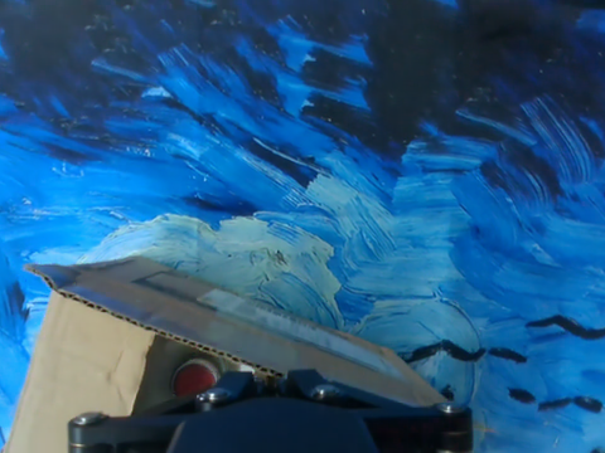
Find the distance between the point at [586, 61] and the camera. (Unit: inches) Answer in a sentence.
The distance between the lens and the point at [586, 61] is 17.2 in.
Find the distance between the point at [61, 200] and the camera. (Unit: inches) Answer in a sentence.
The distance between the lens and the point at [61, 200] is 16.6 in.
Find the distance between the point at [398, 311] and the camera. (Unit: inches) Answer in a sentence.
The distance between the lens and the point at [398, 311] is 16.9 in.
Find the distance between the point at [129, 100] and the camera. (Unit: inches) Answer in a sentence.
The distance between the lens and the point at [129, 100] is 16.7 in.
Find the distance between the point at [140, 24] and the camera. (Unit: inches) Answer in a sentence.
The distance between the lens and the point at [140, 24] is 16.7 in.
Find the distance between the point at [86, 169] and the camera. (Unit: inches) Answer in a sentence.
The distance between the lens and the point at [86, 169] is 16.6 in.
